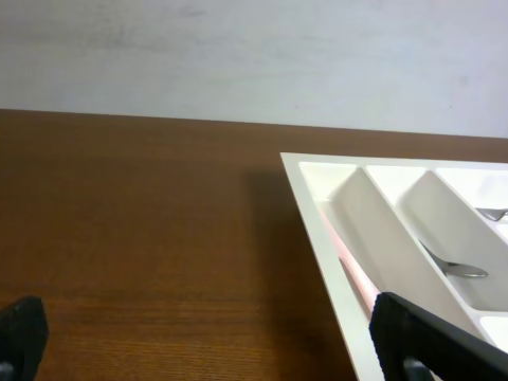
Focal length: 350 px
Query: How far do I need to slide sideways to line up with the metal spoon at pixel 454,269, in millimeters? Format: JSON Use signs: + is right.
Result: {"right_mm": 230}
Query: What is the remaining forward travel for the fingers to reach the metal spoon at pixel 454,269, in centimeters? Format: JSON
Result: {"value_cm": 19}
